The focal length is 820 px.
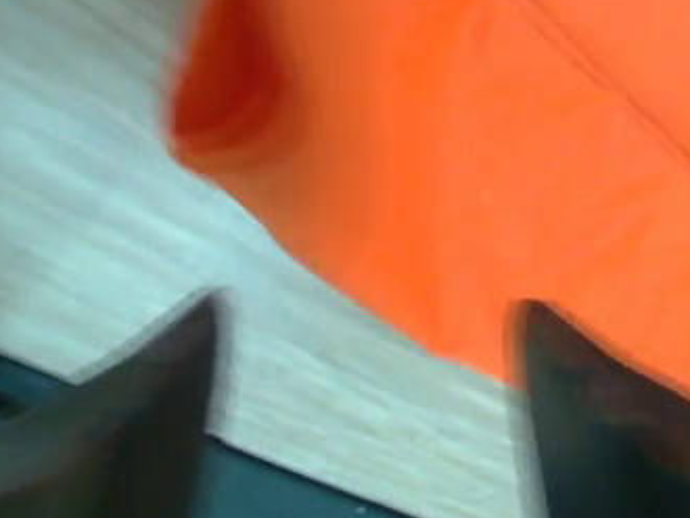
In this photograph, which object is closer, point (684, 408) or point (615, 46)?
point (684, 408)

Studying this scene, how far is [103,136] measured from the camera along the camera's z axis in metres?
0.221

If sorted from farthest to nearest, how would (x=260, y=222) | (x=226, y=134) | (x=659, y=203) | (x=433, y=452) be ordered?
(x=433, y=452), (x=659, y=203), (x=260, y=222), (x=226, y=134)

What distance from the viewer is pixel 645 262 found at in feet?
1.008

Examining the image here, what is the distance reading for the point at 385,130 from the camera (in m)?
0.240

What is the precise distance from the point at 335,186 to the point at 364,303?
48 millimetres

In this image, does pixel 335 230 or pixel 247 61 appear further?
pixel 335 230

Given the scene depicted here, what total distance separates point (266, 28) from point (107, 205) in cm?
6.6

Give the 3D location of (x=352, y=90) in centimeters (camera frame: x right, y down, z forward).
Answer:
(0.2, -4.7, 22.9)

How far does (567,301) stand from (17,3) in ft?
0.687

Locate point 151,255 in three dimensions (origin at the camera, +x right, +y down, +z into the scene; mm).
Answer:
(-56, -1, 244)

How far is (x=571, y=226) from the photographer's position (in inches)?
11.28

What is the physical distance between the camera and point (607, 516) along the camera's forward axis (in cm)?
8.8

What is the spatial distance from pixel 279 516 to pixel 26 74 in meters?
0.186

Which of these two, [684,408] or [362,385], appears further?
[362,385]

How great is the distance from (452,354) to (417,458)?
0.051 meters

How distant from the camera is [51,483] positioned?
0.234ft

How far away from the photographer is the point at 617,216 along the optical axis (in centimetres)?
29.1

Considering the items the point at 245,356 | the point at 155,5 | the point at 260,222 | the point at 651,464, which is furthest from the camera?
the point at 245,356

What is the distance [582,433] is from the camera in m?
0.098

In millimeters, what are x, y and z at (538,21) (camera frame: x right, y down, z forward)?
(59, -72, 242)

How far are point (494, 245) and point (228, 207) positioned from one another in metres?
0.093

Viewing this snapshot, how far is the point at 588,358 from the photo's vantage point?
0.111m
